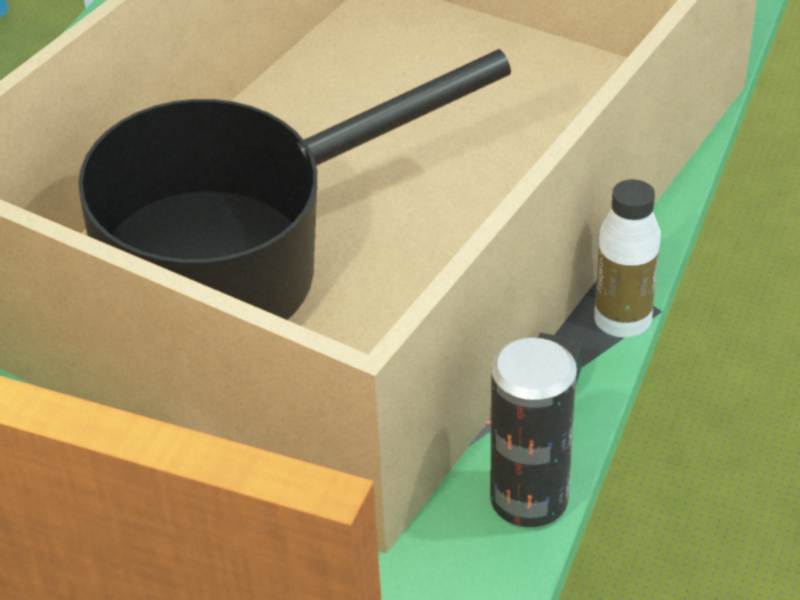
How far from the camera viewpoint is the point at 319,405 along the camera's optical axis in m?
0.987

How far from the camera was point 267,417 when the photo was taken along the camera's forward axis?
1028mm

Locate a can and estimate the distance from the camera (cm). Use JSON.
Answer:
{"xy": [531, 431], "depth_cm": 99.2}

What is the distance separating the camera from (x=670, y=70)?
1.217 meters

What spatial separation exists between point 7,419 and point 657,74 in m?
0.741

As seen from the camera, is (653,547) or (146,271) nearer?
(146,271)

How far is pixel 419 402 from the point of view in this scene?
1.010 m

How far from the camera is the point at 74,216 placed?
128.0cm

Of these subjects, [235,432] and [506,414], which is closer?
[506,414]

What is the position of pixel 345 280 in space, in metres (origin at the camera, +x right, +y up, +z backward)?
(-0.043, 0.015, -1.244)

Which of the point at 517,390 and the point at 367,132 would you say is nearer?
the point at 517,390

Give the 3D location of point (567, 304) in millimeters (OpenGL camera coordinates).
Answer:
(126, -3, -1198)

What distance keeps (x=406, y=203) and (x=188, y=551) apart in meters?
0.758

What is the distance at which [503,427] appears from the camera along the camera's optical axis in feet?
3.288

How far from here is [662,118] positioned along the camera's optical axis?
124.1 centimetres

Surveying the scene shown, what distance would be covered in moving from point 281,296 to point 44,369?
0.592ft

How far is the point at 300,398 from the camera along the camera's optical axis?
3.259 feet

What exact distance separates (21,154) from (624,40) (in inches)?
22.05
